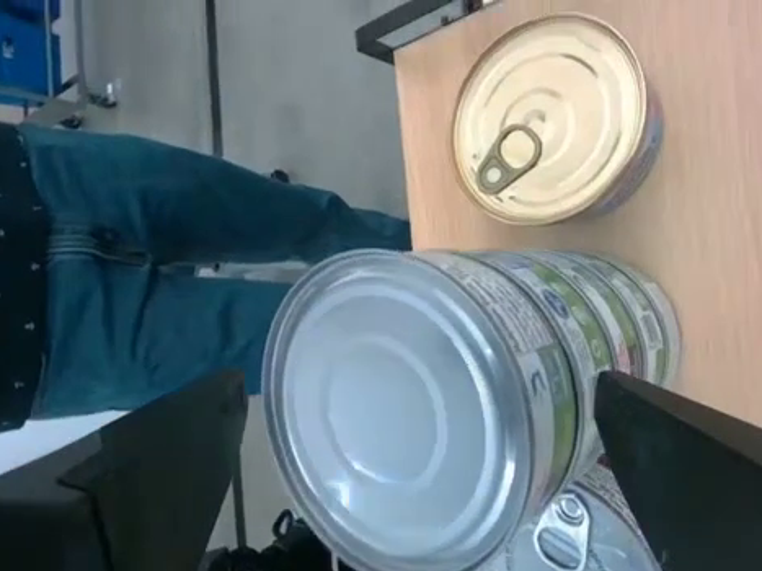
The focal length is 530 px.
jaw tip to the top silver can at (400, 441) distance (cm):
2.3
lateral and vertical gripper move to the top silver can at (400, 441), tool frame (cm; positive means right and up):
[-0.5, -2.0]
